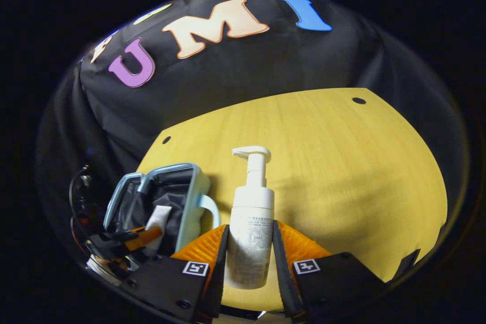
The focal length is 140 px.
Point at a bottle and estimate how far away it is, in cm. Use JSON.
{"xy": [251, 224], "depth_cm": 11.6}
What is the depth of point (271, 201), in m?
0.132
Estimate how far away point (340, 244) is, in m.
0.131
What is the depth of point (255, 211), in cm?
12.1
